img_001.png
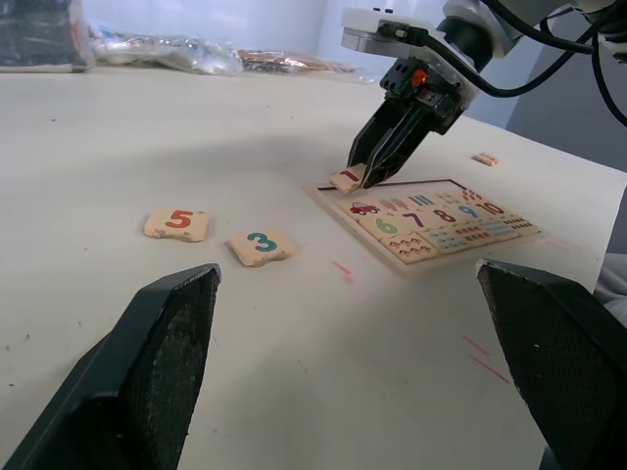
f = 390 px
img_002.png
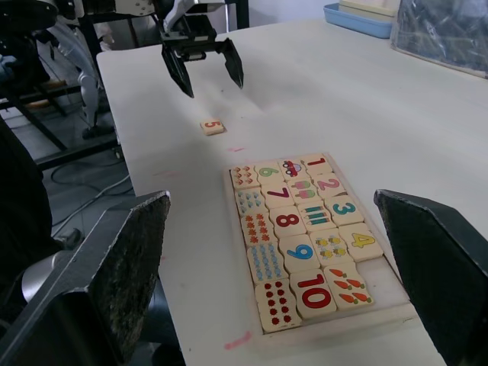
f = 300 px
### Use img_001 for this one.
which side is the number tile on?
left

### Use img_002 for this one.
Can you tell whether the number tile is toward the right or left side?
right

